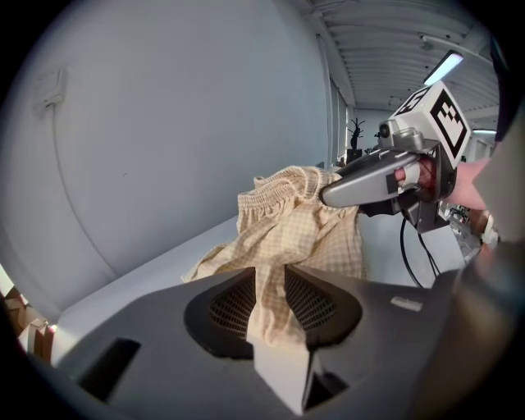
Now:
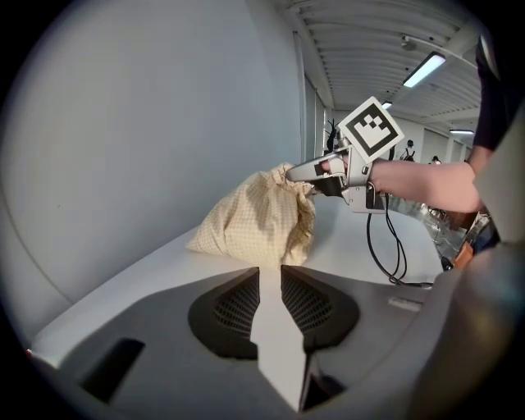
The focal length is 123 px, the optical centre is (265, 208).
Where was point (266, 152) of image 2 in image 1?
[302, 149]
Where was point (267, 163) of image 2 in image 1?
[302, 159]
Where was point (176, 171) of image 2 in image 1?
[240, 159]
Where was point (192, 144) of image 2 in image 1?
[252, 138]
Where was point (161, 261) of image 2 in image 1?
[236, 229]
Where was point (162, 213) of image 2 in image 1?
[226, 194]
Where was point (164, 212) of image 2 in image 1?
[228, 193]
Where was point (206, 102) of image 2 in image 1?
[261, 103]
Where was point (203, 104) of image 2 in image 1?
[259, 105]
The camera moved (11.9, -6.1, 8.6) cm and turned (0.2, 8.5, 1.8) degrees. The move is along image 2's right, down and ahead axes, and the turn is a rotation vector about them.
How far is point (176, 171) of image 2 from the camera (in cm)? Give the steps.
Same point in image 1: (240, 159)
Lens distortion: too large to triangulate
Depth by eye: about 33.7 cm
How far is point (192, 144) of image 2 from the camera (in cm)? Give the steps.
Same point in image 1: (252, 138)
Lens distortion: too large to triangulate
Depth by eye: about 35.9 cm
